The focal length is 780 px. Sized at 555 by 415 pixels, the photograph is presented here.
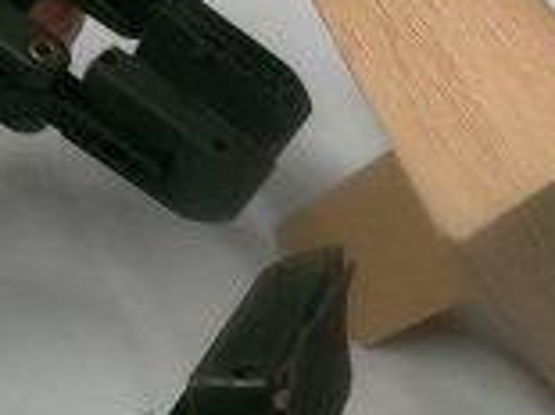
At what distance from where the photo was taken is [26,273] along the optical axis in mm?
259

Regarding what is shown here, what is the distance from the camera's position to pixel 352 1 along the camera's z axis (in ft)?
0.41

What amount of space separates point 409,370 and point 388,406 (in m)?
0.01

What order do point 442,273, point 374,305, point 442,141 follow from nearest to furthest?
point 442,141 → point 442,273 → point 374,305

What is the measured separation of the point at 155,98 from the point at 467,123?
8.2cm

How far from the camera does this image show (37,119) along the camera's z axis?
16.8 cm

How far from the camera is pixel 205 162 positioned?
0.16 metres

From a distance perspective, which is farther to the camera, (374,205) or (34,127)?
(374,205)

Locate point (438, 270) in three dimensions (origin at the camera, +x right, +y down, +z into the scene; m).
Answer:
(0.038, 0.015, 0.180)

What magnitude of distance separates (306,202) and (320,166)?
0.062 ft

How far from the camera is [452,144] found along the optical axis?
96 millimetres

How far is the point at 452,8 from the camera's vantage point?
111 mm

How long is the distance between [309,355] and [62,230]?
20.5 centimetres

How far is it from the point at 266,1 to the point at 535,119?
272mm

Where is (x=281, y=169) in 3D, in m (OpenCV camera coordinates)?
(0.002, -0.012, 0.272)

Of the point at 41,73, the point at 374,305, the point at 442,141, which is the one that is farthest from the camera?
the point at 374,305

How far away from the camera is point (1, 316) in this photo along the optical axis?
0.25 metres

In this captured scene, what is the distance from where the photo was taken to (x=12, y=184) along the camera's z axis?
0.954 feet

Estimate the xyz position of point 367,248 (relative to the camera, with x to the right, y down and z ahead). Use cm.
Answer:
(2.3, 1.0, 19.6)

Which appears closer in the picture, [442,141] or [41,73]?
[442,141]

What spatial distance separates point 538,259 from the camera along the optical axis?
0.308 feet

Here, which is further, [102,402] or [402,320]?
[102,402]
